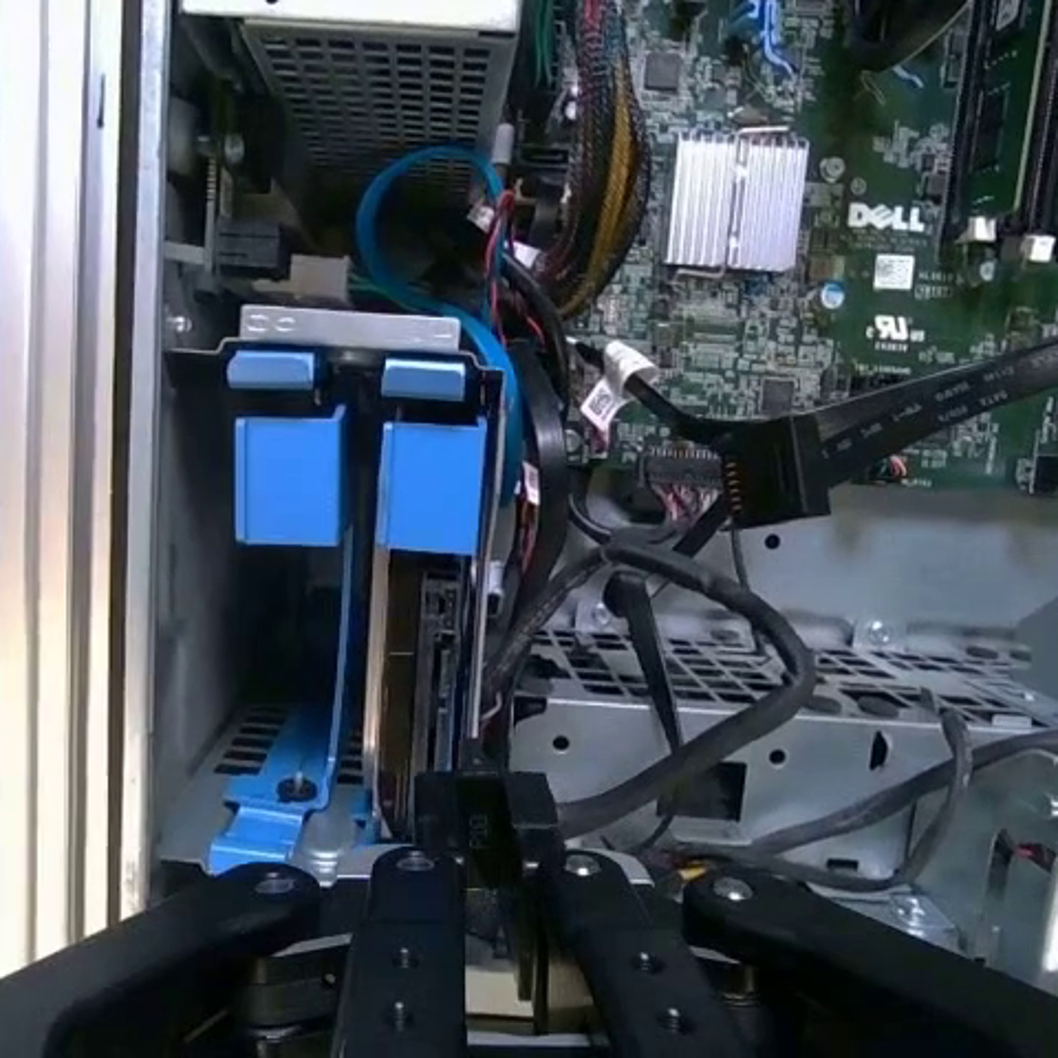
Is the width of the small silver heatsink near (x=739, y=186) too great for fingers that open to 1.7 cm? Yes
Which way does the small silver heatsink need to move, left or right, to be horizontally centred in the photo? Left
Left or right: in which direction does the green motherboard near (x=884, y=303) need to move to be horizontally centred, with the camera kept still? Left
